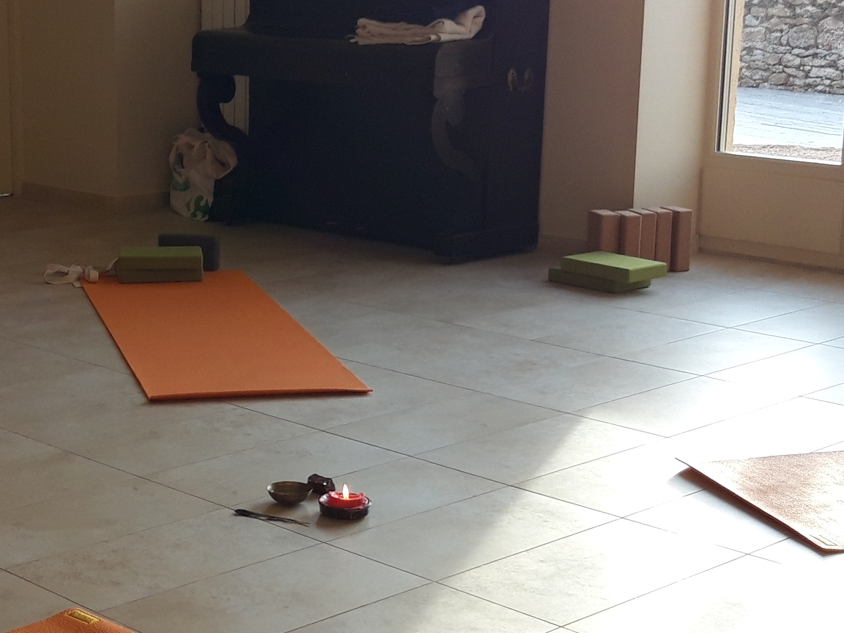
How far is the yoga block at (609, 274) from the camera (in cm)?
629.2
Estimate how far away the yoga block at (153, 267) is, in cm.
646.4
